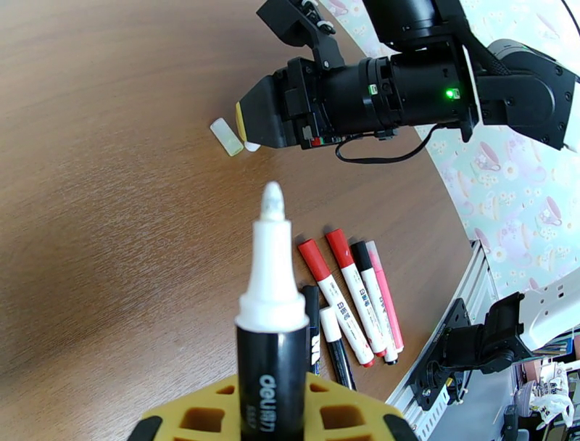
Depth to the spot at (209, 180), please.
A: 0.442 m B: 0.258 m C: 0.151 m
B
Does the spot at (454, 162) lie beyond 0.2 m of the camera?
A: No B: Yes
B
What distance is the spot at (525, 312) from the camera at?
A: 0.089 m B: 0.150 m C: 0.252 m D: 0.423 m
C
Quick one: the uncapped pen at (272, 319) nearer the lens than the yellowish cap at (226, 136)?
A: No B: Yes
B
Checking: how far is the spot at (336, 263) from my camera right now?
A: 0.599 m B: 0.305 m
B
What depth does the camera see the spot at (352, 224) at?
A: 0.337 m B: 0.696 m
A
